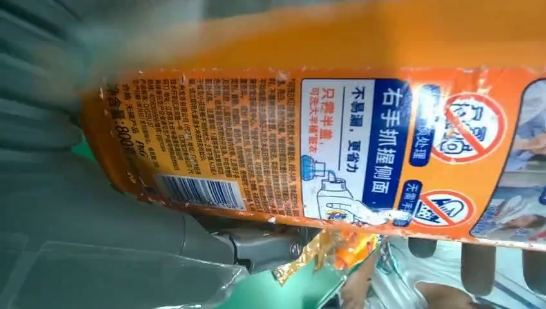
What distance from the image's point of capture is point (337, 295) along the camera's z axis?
3.170ft

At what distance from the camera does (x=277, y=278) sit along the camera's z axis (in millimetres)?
548

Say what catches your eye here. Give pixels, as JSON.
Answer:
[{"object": "orange bottle", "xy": [310, 135]}]
